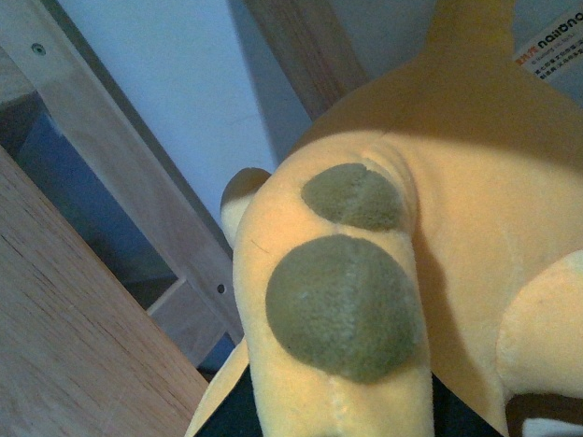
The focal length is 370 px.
Give the pixel coordinates of the plush animal. If it isn't there, say "null".

<385, 292>

How far does the spot at <25, 35> sit from the spot at <192, 68>? A rough figure will do.

16 cm.

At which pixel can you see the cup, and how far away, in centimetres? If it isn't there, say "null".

null

